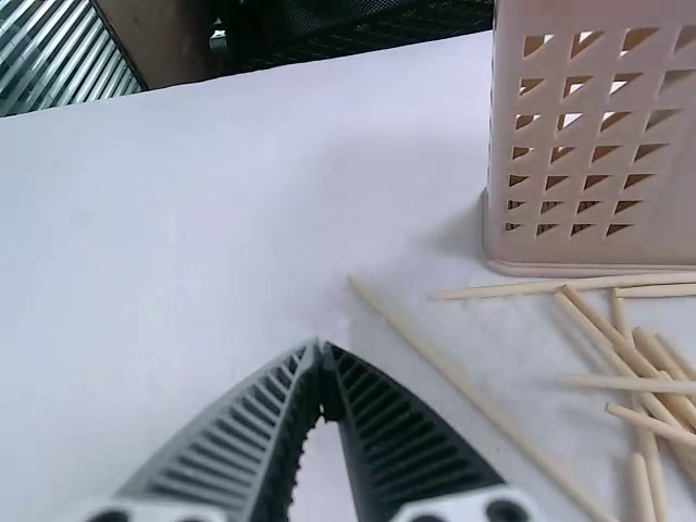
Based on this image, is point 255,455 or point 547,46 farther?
point 547,46

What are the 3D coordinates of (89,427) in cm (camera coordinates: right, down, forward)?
(-13.2, 8.4, 25.2)

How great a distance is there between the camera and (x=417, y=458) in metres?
0.092

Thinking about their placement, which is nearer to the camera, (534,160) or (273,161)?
(534,160)

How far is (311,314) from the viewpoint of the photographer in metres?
0.271

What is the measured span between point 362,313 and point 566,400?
0.106 meters

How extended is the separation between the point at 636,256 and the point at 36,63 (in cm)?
83.1

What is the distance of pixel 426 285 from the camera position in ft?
0.884

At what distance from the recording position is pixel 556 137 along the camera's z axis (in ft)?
0.650

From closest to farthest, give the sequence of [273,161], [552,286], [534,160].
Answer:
[534,160] < [552,286] < [273,161]

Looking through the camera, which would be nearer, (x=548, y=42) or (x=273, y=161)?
(x=548, y=42)

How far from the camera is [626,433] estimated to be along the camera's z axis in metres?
0.204

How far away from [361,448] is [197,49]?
1.205m

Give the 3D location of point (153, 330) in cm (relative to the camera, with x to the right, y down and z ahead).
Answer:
(-11.3, 3.9, 28.4)

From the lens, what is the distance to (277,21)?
0.719m

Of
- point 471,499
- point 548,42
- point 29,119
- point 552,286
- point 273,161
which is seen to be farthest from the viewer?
point 29,119

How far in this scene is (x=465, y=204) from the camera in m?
0.302

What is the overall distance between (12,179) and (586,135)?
435mm

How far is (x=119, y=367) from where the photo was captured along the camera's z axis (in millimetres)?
273

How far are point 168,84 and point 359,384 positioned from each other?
110.4 centimetres

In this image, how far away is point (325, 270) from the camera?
0.949ft

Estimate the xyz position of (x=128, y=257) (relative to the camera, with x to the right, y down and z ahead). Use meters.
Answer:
(-0.146, -0.004, 0.327)

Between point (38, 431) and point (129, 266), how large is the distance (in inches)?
4.27
